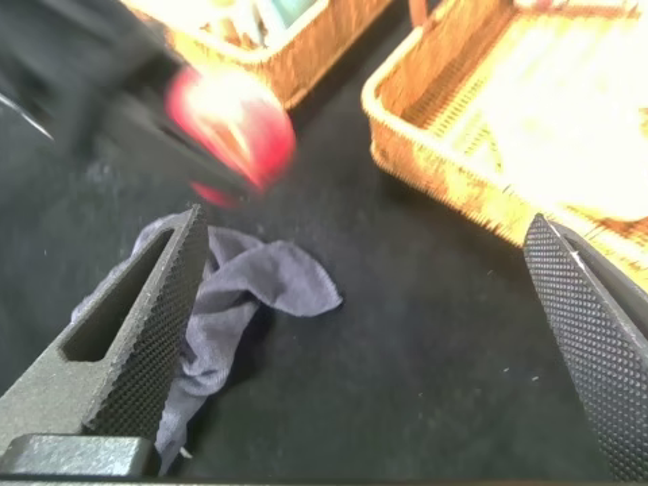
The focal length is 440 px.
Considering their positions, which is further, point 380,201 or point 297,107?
point 297,107

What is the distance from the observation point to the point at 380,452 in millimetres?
291

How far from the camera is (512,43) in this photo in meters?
0.399

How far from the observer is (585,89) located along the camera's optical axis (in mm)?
366

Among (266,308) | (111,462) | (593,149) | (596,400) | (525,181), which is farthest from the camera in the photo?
(266,308)

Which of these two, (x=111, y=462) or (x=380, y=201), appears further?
(x=380, y=201)

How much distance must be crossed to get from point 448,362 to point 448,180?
13.2cm

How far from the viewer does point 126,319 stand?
0.089 metres

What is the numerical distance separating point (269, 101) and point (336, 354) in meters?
0.184

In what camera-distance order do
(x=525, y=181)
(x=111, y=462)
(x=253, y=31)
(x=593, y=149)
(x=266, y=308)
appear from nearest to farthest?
(x=111, y=462) < (x=593, y=149) < (x=525, y=181) < (x=266, y=308) < (x=253, y=31)

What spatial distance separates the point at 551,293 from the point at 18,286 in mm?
453

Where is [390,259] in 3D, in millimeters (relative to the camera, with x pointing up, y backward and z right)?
(-13, -346, 53)

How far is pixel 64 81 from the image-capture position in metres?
0.204

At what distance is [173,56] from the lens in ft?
0.820

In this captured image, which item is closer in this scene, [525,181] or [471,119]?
[525,181]

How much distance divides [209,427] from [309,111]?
29.0cm

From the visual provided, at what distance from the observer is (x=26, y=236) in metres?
0.431

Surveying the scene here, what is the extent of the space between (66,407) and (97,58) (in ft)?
0.613

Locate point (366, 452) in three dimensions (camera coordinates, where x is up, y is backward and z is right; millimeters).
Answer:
(-142, -293, 29)

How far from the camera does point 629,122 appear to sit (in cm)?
27.1

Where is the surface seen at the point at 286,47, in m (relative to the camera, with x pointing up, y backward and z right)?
(0.167, -0.378, -0.032)

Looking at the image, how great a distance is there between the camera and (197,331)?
0.312 meters

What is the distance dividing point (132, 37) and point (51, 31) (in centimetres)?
3.5
